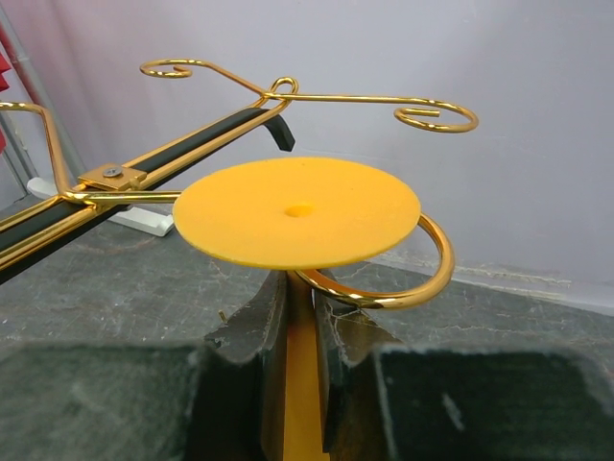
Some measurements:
The real-world distance between the spot at (308, 22) and the spot at (330, 67) is approximately 5 centimetres.
When the spot at (330, 67) and the spot at (61, 197) are compared by distance to the camera, the closer is the spot at (61, 197).
Straight-line distance, the spot at (61, 197) to the spot at (606, 239): 52 centimetres.
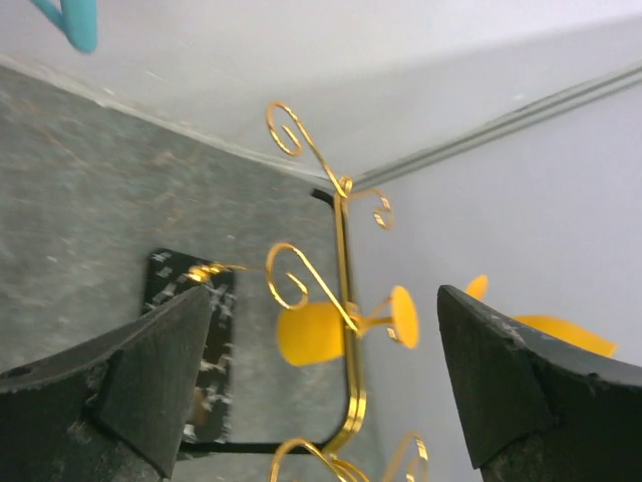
The real-world distance between the spot at (488, 52) and the spot at (624, 219) is approximately 39 centimetres.
When the spot at (317, 406) and the spot at (440, 344) are compared by distance to the camera, the closer is the spot at (317, 406).
Straight-line distance, the spot at (192, 151) to the spot at (234, 325): 29 centimetres.
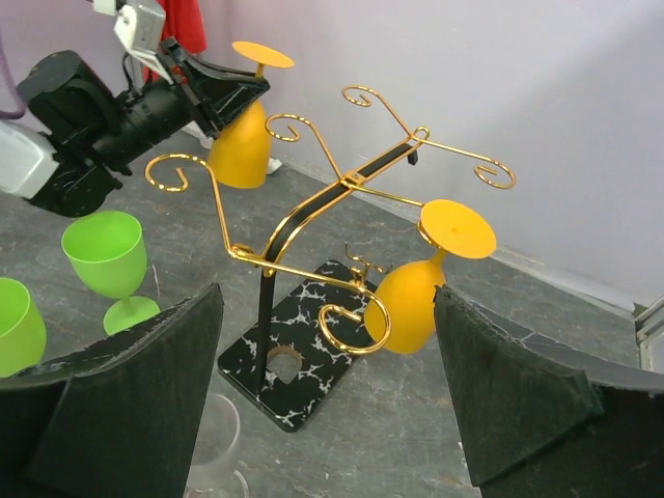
The real-world distance between the spot at (453, 125) and the spot at (638, 97) is approximately 25 centimetres.
Straight-line distance, the spot at (64, 37) to the spot at (248, 412): 79 centimetres.
